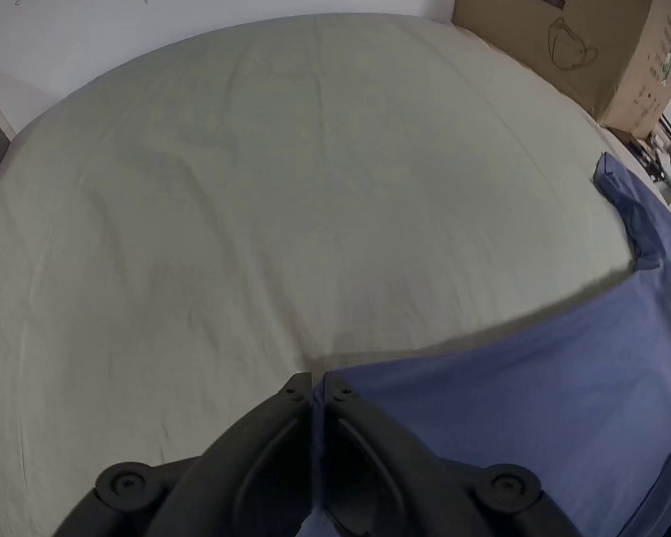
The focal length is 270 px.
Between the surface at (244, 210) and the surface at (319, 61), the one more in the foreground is the surface at (244, 210).
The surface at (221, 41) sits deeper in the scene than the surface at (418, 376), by 26.4cm.
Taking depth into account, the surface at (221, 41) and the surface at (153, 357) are 60.3cm apart.
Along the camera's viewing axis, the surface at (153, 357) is 12.8cm out.
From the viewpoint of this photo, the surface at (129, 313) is 13.8cm away.
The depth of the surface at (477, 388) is 12.7cm.
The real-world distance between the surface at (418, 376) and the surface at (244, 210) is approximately 15.0cm.
